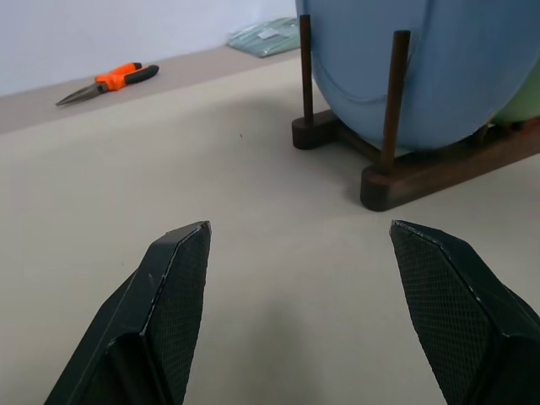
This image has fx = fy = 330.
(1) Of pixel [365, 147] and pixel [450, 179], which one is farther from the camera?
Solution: When pixel [450, 179] and pixel [365, 147] are compared by camera distance, the farther is pixel [365, 147].
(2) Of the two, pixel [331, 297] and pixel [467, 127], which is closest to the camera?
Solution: Comparing pixel [331, 297] and pixel [467, 127], the smaller distance from the camera belongs to pixel [331, 297].
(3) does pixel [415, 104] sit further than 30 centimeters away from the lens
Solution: No.
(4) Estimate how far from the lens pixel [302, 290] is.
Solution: From where the picture was taken, pixel [302, 290] is about 15.0 centimeters away.
